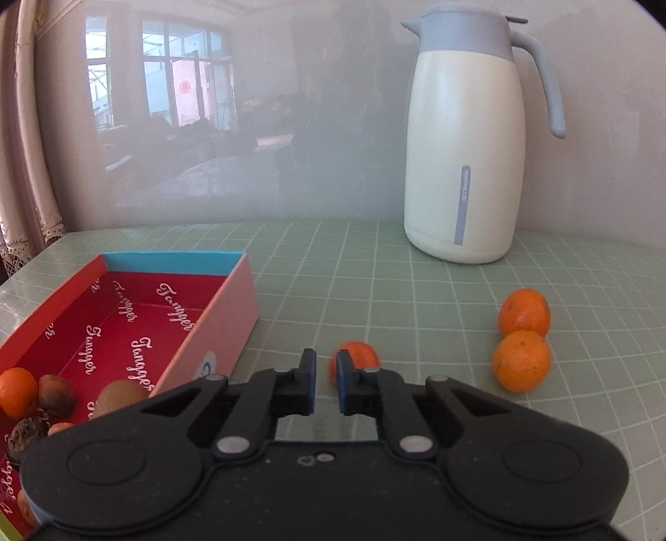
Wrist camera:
### Give the depth of the surface at [297, 324] relative to the camera. Give it in centimeters.
23.8 cm

### is the surface at [354, 209] nearer to camera compared to the surface at [339, 57]
no

### So which is further, the surface at [175, 70] or the surface at [365, 307]?
the surface at [175, 70]

### How much distance separates the camera from the surface at [234, 122]? Give it in centimeters.
38.5 cm

### In this image, is the surface at [477, 90] over 10 cm away from the camera?
yes

### What distance is there between the surface at [477, 90] and the surface at [339, 57]? Give it in centimeters.
19.5 cm

### Estimate how far the surface at [175, 70] lies from the surface at [234, 122] in the physical scene. Give it in centimeters.
14.2 cm

